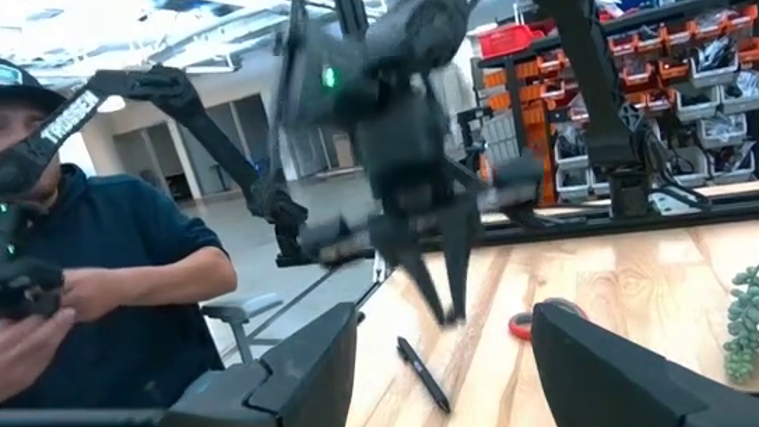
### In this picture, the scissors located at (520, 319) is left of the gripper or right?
I'm going with right.

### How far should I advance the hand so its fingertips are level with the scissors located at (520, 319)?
Close to 12.7 inches.

